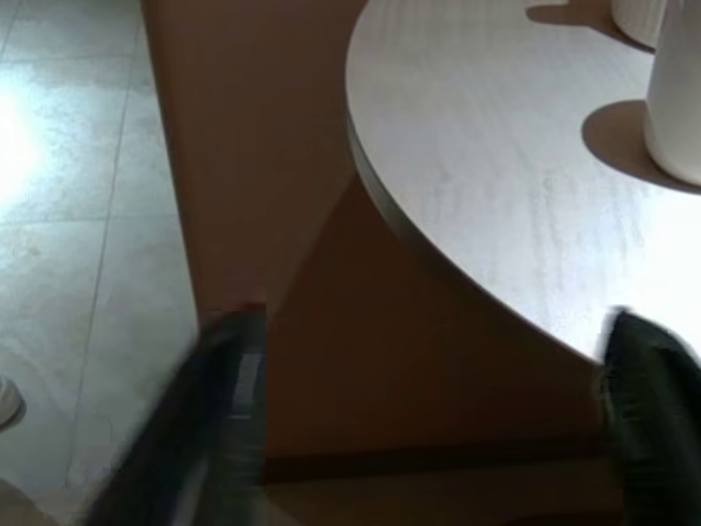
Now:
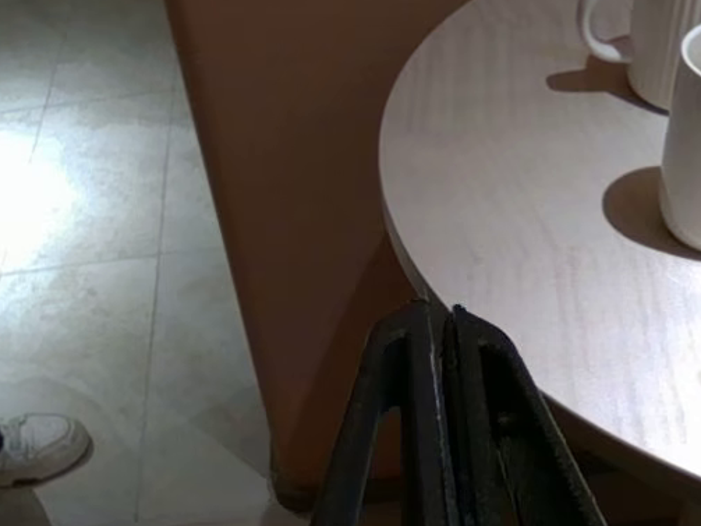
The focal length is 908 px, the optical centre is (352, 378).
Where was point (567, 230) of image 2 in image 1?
[544, 154]
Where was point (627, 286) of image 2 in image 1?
[606, 211]
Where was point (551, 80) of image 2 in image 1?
[531, 11]
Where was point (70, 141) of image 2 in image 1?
[22, 99]
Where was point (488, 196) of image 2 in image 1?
[461, 116]
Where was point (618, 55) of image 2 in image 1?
out of view
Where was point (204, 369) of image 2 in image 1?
[147, 335]
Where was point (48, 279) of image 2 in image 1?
out of view
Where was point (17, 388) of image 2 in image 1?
out of view
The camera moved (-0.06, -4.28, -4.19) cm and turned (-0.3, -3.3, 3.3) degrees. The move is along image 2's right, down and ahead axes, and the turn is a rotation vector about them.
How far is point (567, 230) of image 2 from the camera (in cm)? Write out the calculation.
In image 1: (544, 154)
Lens distortion: small
Corrected for the turn = (544, 154) rotated by (0.3, 3.3, -3.3) degrees = (586, 133)
Disparity in y = 133 − 230 = -97 px
Pixels from centre = 133 − 378 = -245 px
Depth = (focal length × move down − pixels from centre × move ahead) ÷ disparity = (908 × (-4.28) − (-245) × (-4.19)) ÷ (-97) = (-3886.24 − 1026.55) ÷ (-97) = -4912.79 ÷ (-97) = 50.6 cm
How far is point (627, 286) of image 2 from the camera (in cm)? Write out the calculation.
In image 1: (606, 211)
Lens distortion: small
Corrected for the turn = (606, 211) rotated by (0.3, 3.3, -3.3) degrees = (653, 187)
Disparity in y = 187 − 286 = -99 px
Pixels from centre = 187 − 378 = -191 px
Depth = (focal length × move down − pixels from centre × move ahead) ÷ disparity = (908 × (-4.28) − (-191) × (-4.19)) ÷ (-99) = (-3886.24 − 800.29) ÷ (-99) = -4686.53 ÷ (-99) = 47.3 cm
